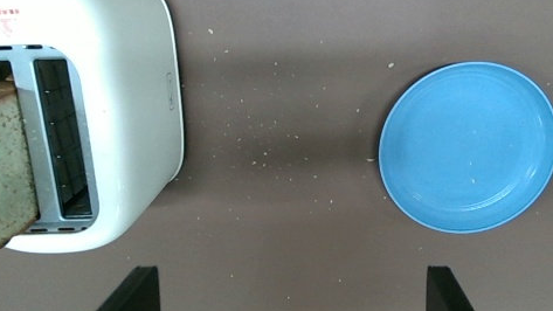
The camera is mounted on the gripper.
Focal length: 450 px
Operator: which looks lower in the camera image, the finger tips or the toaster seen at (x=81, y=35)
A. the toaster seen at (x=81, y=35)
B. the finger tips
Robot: B
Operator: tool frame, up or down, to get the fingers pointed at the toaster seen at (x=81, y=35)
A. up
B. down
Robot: A
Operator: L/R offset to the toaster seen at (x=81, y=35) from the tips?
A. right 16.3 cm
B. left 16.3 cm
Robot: B
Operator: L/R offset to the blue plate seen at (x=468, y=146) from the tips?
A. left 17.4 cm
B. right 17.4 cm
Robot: B
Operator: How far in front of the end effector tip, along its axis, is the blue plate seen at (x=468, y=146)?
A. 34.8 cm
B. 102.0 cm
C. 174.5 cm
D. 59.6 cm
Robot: A
